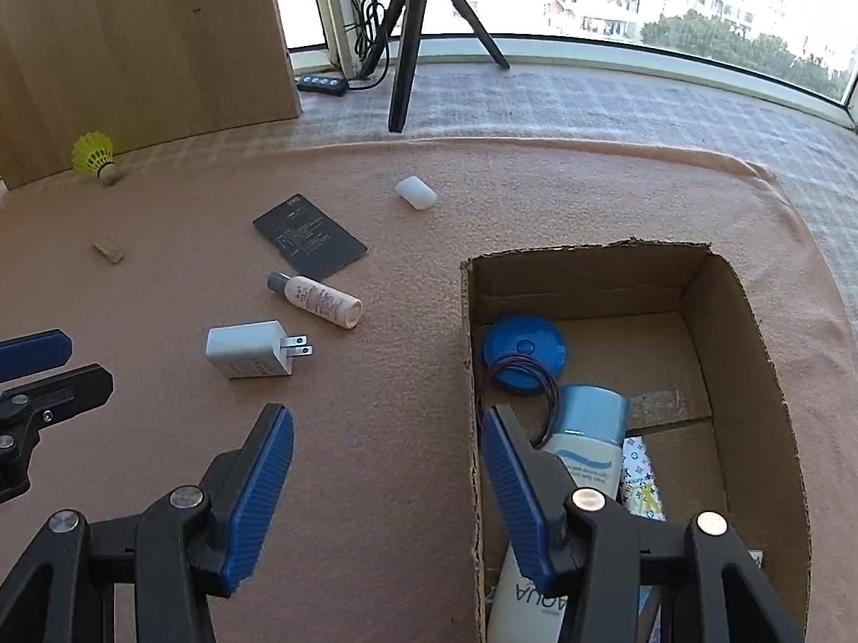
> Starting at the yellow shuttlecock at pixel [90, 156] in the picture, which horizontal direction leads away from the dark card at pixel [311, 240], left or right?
Left
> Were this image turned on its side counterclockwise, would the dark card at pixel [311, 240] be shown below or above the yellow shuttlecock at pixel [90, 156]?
Above
